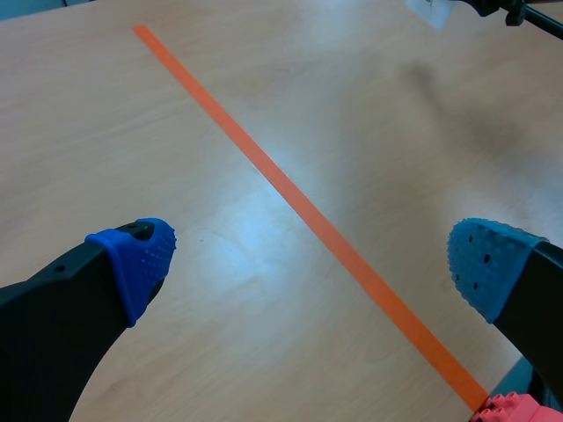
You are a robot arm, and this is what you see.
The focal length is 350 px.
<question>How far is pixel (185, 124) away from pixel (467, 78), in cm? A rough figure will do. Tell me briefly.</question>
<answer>~38 cm</answer>
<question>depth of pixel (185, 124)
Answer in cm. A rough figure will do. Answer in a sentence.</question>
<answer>It's about 38 cm away.</answer>
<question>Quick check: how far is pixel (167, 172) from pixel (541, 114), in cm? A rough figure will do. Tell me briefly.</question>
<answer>Approximately 47 cm.</answer>
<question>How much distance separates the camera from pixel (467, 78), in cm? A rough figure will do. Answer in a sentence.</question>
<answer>I'd say 47 cm.</answer>
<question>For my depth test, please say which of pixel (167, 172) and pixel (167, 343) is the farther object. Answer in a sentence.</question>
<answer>Pixel (167, 172) lies farther out.</answer>
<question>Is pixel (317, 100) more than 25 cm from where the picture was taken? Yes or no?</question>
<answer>yes</answer>
